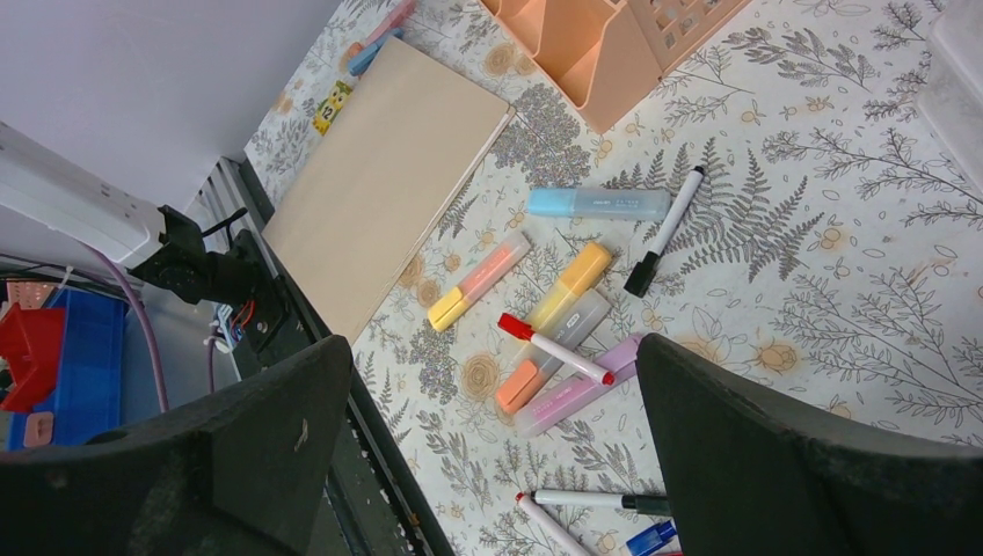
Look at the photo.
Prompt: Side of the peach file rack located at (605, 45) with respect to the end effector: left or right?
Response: Right.

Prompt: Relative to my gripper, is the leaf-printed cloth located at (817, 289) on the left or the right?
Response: Right.

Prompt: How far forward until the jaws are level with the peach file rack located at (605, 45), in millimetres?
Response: 277 mm.

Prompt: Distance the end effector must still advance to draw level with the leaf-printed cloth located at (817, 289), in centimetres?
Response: 11.3 cm.

